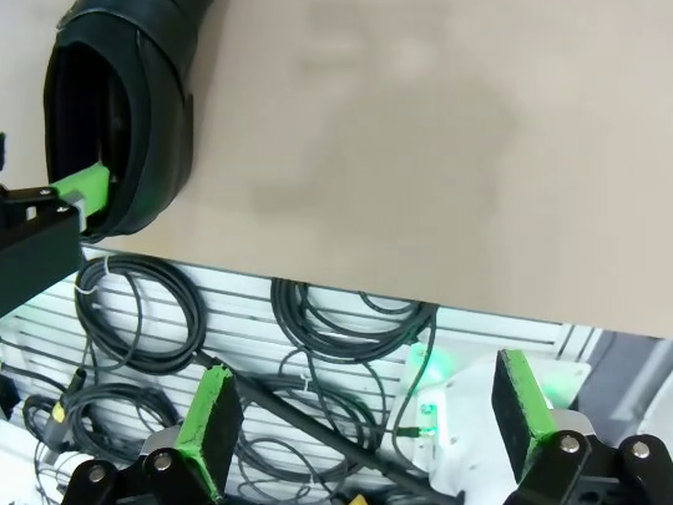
What's the camera depth reading for pixel <60, 287>?
1: 53.5 cm
2: 98.0 cm
Answer: 1
Judging from the image, how far is pixel <365, 231> from pixel <60, 287>?
1: 239.1 cm
2: 79.8 cm
3: 138.1 cm
4: 46.1 cm
Answer: 4
Assess if pixel <259, 321> is at a larger distance from the camera than pixel <610, 94>.
1: Yes
2: No
Answer: 1
Is the gap between the camera and pixel <8, 150> smaller than 50 cm?
1: Yes
2: No
Answer: 1
Between pixel <365, 231> and pixel <547, 101>, which is nearer the lens?
1: pixel <547, 101>
2: pixel <365, 231>
Answer: 1
